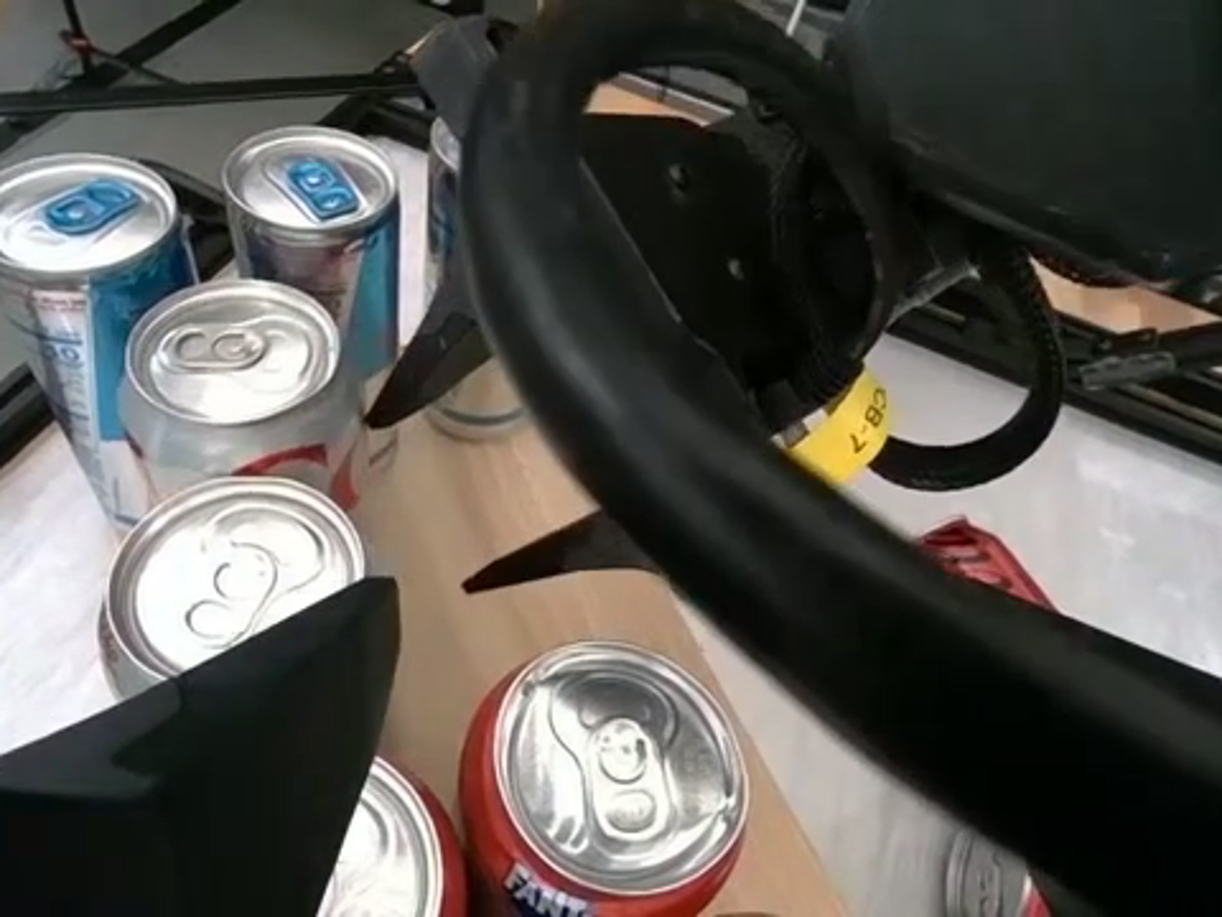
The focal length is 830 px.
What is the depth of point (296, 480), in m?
0.214
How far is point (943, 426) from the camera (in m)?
0.498
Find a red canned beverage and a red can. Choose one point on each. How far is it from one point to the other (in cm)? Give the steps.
Red canned beverage: pixel (604, 773), depth ≈ 16.9 cm
Red can: pixel (400, 869), depth ≈ 15.2 cm
Gap across the image ≈ 4.0 cm
Depth gap = 16.9 − 15.2 = 1.7 cm
Total distance = √(gap across the image² + depth gap²) = √(4.0² + 1.7²) = 4.3 cm
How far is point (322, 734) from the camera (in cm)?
8.3
